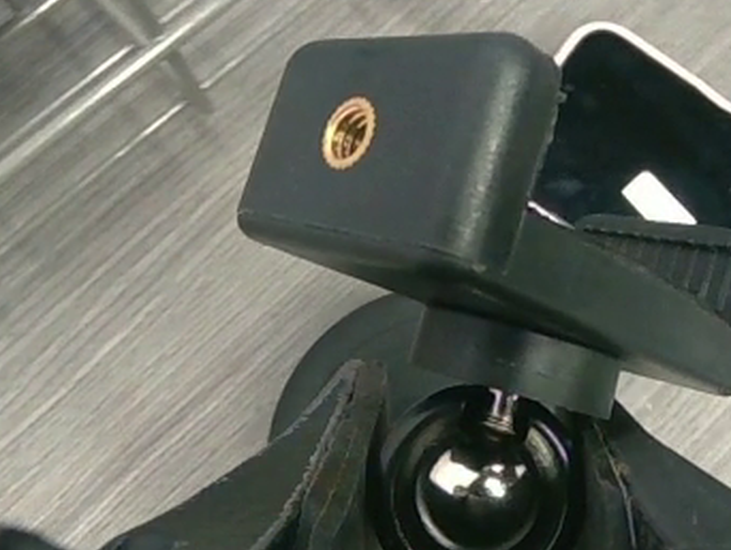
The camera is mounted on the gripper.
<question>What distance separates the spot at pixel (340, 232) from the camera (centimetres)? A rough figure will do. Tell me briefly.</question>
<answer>Looking through the camera, the spot at pixel (340, 232) is about 8 cm away.</answer>
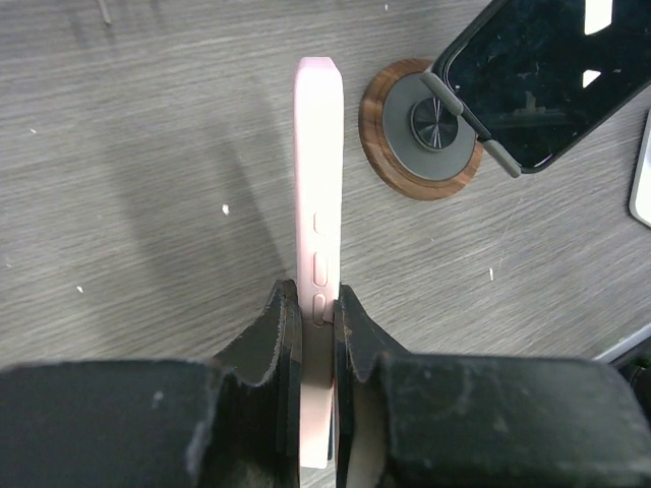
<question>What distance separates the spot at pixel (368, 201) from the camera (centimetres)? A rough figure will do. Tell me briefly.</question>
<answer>Looking through the camera, the spot at pixel (368, 201) is about 25 cm away.</answer>
